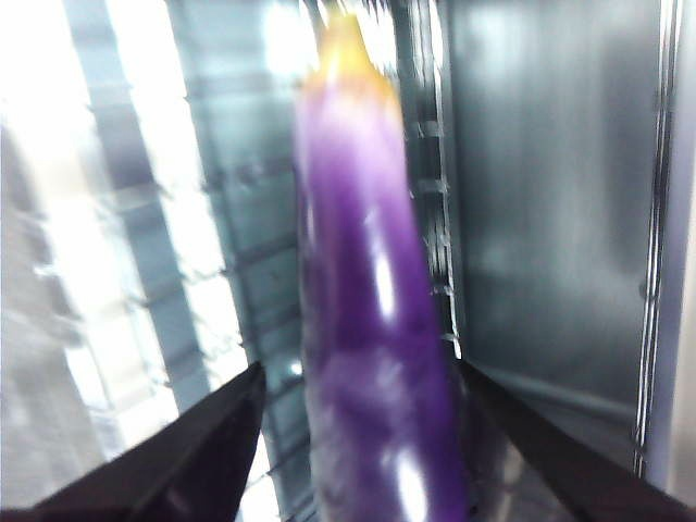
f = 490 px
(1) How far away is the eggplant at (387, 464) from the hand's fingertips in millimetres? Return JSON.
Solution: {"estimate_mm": 21}
